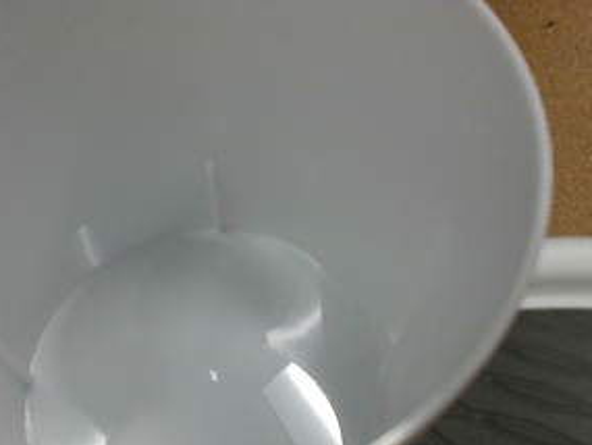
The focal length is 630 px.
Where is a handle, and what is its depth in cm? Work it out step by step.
Pixel: (561, 267)
Endpoints: (555, 238), (555, 308)
Apparent size = 308 - 238 = 70 px
True size: about 1.8 cm
Depth = focal length * true size / apparent size = 630 * 1.8 / 70 = 16.2 cm
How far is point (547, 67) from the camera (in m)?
0.473
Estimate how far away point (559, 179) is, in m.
0.412
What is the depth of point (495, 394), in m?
0.159
